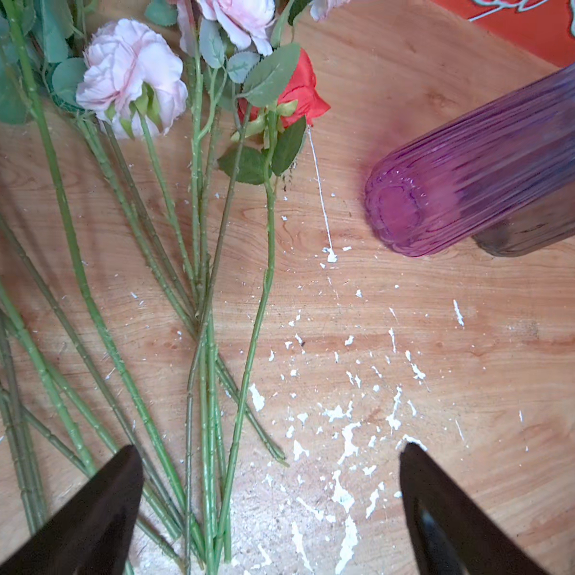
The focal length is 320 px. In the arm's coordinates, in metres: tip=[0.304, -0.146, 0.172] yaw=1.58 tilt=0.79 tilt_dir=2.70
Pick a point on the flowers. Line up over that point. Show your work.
Flowers: at (129, 74)
Spot straight below the gripper: (179, 398)
Error right in the image ≈ -0.051 m
Error up in the image ≈ 0.195 m
Image right, in the arm's axes = (cos(yaw), sin(yaw)) = (cos(1.58), sin(1.58)) = (-0.009, 1.000)
Image up, in the arm's axes = (-sin(yaw), cos(yaw)) = (-1.000, -0.009)
Move = error right * image right + error up * image up = -0.051 * (-0.009, 1.000) + 0.195 * (-1.000, -0.009) = (-0.195, -0.053) m
Target = tip + move = (0.304, -0.146) + (-0.195, -0.053) = (0.109, -0.199) m
Length of the move = sqrt((-0.195)^2 + (-0.053)^2) = 0.202 m
Already lined up (within 0.02 m)? 0.202 >= 0.02, so no
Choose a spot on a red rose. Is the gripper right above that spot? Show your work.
Red rose: at (302, 94)
Spot straight below the gripper: (179, 398)
Error right in the image ≈ 0.080 m
Error up in the image ≈ 0.229 m
Image right, in the arm's axes = (cos(yaw), sin(yaw)) = (cos(1.58), sin(1.58)) = (-0.009, 1.000)
Image up, in the arm's axes = (-sin(yaw), cos(yaw)) = (-1.000, -0.009)
Move = error right * image right + error up * image up = 0.080 * (-0.009, 1.000) + 0.229 * (-1.000, -0.009) = (-0.230, 0.078) m
Target = tip + move = (0.304, -0.146) + (-0.230, 0.078) = (0.074, -0.068) m
Length of the move = sqrt((-0.230)^2 + 0.078^2) = 0.243 m
Lined up (within 0.02 m)? 0.243 >= 0.02, so no
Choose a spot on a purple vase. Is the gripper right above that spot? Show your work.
Purple vase: at (523, 164)
Spot straight below the gripper: (179, 398)
Error right in the image ≈ 0.208 m
Error up in the image ≈ 0.152 m
Image right, in the arm's axes = (cos(yaw), sin(yaw)) = (cos(1.58), sin(1.58)) = (-0.009, 1.000)
Image up, in the arm's axes = (-sin(yaw), cos(yaw)) = (-1.000, -0.009)
Move = error right * image right + error up * image up = 0.208 * (-0.009, 1.000) + 0.152 * (-1.000, -0.009) = (-0.154, 0.207) m
Target = tip + move = (0.304, -0.146) + (-0.154, 0.207) = (0.150, 0.061) m
Length of the move = sqrt((-0.154)^2 + 0.207^2) = 0.258 m
Lined up (within 0.02 m)? 0.258 >= 0.02, so no
